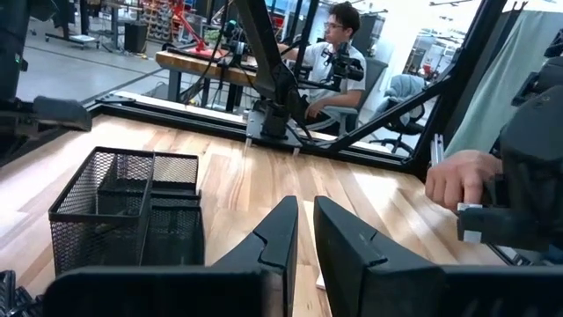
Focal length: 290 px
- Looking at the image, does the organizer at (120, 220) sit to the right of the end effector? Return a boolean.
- false
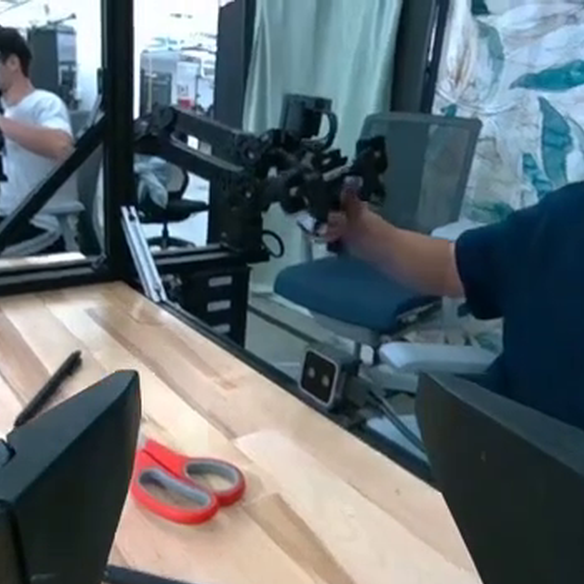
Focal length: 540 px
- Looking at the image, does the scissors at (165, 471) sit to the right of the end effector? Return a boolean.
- false
